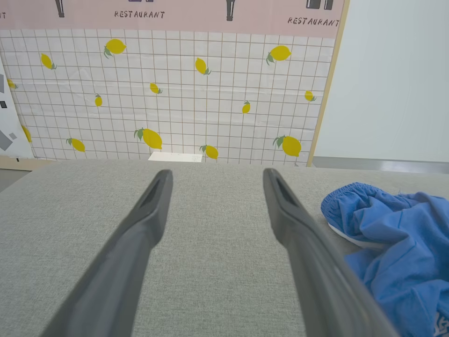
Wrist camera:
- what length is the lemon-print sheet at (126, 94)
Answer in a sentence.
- The longest measurement of the lemon-print sheet at (126, 94) is around 1.23 m.
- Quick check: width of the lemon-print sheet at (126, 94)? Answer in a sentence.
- The real width of the lemon-print sheet at (126, 94) is roughly 0.45 m.
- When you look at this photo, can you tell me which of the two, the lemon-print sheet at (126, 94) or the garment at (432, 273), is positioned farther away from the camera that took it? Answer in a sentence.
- Between the lemon-print sheet at (126, 94) and the garment at (432, 273), the one lying at greater depth is the lemon-print sheet.
